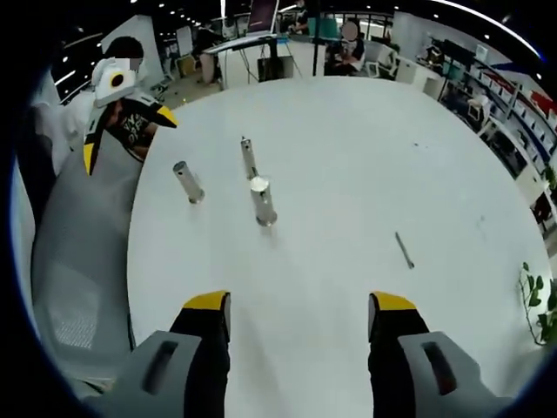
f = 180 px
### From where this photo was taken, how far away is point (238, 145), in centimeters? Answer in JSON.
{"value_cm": 31.1}

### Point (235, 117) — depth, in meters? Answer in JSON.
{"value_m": 0.378}

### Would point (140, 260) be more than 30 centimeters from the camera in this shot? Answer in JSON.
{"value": false}

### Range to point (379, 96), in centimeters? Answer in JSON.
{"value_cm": 47.6}

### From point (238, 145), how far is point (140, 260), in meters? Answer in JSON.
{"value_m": 0.253}

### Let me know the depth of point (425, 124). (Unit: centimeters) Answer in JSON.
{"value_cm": 39.0}

